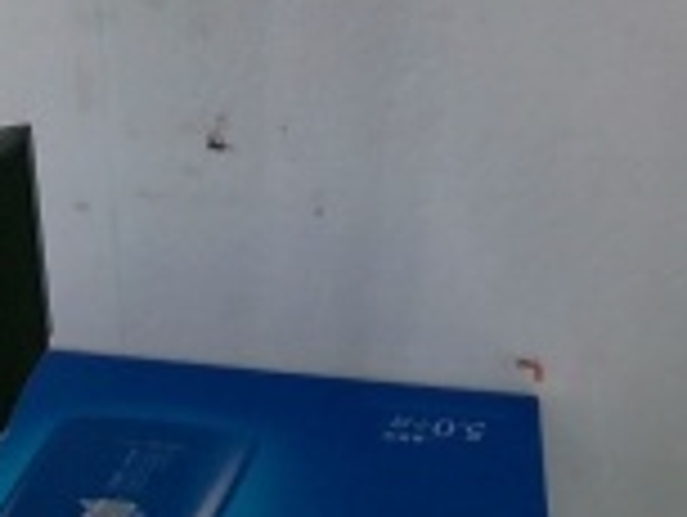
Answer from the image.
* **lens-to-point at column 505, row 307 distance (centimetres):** 34.5
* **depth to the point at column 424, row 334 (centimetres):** 35.3
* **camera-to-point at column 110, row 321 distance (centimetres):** 36.9
